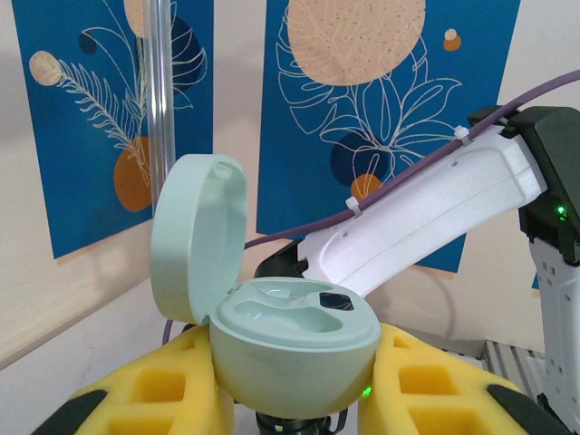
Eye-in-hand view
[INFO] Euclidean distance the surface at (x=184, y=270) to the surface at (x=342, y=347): 3.4 centimetres.
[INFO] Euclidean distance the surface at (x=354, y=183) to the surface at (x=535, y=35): 36.2 centimetres.
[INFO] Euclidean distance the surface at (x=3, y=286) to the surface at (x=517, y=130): 68.1 centimetres.
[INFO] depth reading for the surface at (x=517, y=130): 23.3 centimetres.
